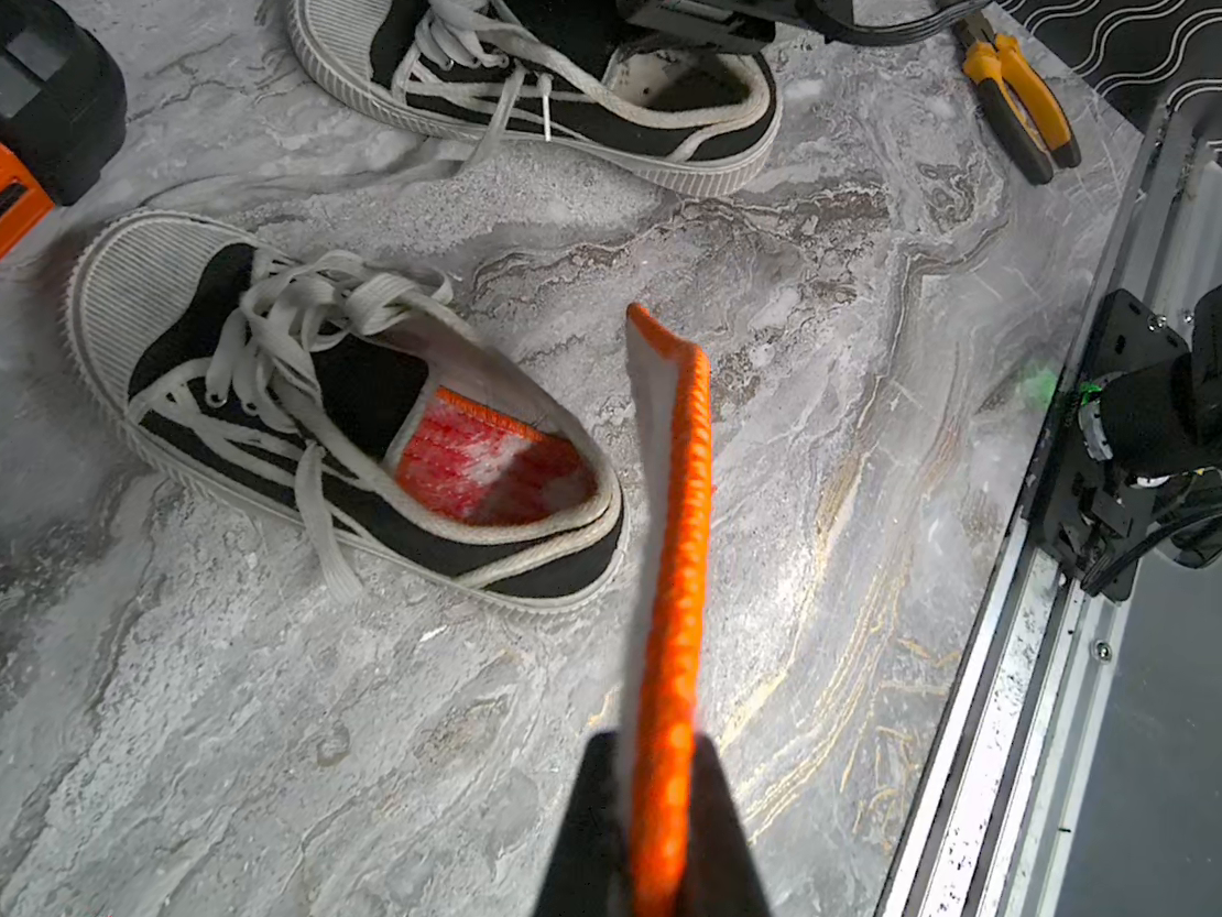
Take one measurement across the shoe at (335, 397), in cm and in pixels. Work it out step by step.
Actual span ≈ 23.2 cm
Edges: (105, 230), (597, 587)
Span in the image = √((597 - 105)² + (587 - 230)²) = 608 px
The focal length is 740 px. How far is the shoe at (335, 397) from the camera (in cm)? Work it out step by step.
Distance from the camera = focal length · actual span / span in the image = 740 · 23.2 / 608 = 28.2 cm
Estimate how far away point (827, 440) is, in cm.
41.2
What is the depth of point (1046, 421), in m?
0.470
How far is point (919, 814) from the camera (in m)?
0.366
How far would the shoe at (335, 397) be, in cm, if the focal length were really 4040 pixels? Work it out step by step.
Distance from the camera = focal length · actual span / span in the image = 4040 · 23.2 / 608 = 154.2 cm
